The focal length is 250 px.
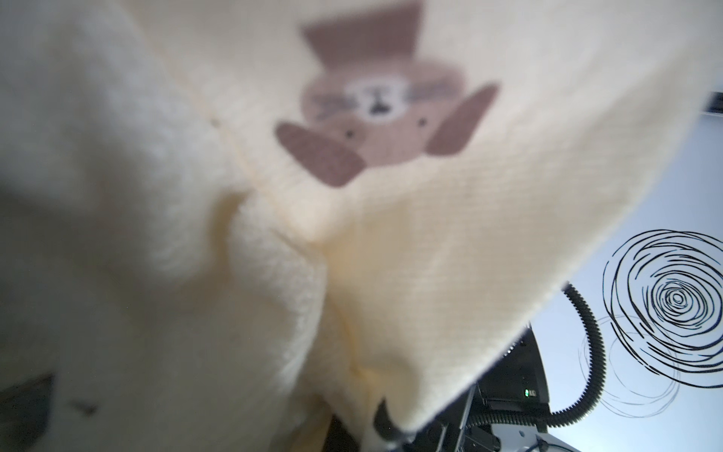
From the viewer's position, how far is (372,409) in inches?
2.69

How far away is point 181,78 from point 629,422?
0.843 metres

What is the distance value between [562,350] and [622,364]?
114 mm

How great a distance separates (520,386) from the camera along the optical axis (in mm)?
214

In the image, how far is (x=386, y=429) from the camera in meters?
0.062

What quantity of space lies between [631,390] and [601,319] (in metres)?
0.132

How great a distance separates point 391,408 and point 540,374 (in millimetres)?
217

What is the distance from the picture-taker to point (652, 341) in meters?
0.518

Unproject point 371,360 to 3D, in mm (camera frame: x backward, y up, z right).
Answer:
(-77, -38, 4)

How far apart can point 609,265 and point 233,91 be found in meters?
0.772

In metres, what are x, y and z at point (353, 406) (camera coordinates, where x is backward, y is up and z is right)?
(-0.070, -0.047, -0.002)

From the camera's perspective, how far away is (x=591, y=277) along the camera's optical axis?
1.841ft

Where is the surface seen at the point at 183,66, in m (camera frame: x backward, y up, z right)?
(-0.050, 0.029, -0.035)

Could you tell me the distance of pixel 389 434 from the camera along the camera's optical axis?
0.201ft

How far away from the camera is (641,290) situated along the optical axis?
0.534m

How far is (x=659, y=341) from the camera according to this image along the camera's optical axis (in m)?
0.514

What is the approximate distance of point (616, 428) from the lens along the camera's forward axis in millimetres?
514
